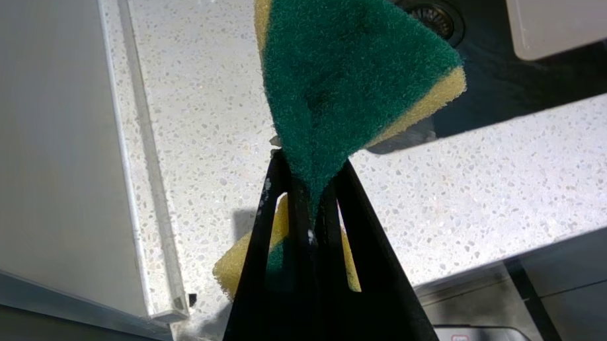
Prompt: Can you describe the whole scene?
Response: A black gripper is pinching a green and yellow sponge above a pale, speckled countertop. A dark sink with a drain is at the upper right, and a flat grey panel runs along the left side. Part of the floor shows at the lower right.

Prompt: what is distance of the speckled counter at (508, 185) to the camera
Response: 0.330m

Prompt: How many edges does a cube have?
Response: A cube has twelve edges.

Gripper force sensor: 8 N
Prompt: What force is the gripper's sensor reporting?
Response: 8 N

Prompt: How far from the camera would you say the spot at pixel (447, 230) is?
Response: 0.312m

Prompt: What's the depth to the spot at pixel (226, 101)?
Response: 0.359m

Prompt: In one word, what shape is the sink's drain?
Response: Round

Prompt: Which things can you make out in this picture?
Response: Sponge, gripper, countertop, sink, drain

